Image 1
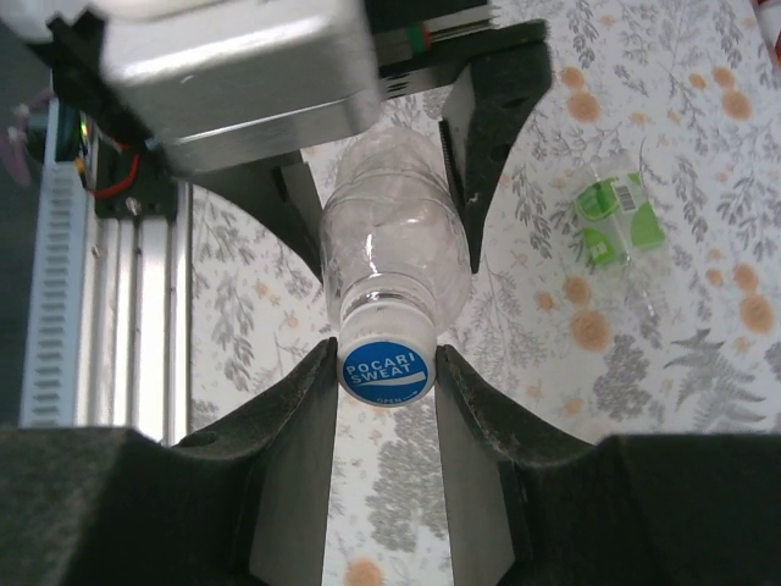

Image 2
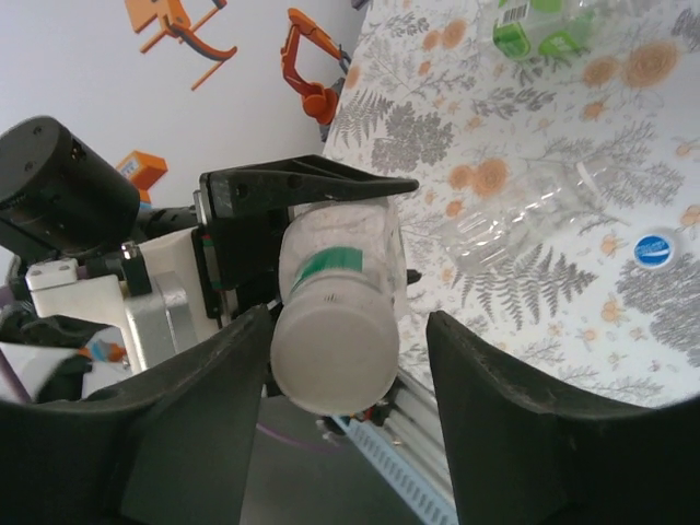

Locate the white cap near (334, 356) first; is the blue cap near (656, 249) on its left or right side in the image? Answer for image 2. right
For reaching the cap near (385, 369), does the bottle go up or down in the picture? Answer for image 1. down
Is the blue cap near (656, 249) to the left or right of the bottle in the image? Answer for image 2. right
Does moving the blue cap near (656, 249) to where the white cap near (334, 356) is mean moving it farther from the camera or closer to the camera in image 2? closer
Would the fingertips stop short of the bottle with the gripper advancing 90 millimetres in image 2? nope
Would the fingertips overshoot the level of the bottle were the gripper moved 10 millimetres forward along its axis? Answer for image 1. nope
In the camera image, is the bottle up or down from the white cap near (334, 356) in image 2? up
